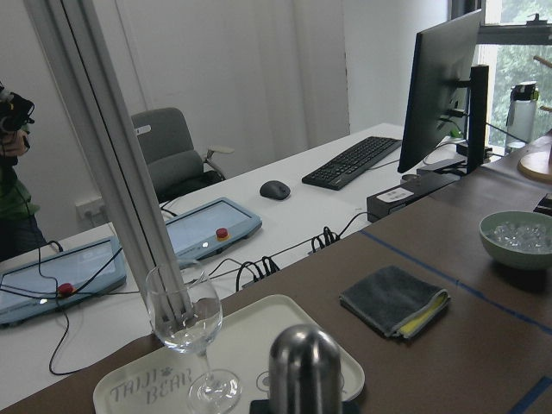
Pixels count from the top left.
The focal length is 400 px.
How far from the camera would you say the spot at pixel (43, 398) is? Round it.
Approximately 22 inches.

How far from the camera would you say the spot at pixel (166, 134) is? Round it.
Approximately 84 inches.

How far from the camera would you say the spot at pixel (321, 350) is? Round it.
Approximately 5 inches.

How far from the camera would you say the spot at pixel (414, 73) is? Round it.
Approximately 33 inches.

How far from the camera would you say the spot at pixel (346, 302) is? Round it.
Approximately 25 inches.

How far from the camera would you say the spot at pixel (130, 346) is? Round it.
Approximately 24 inches.

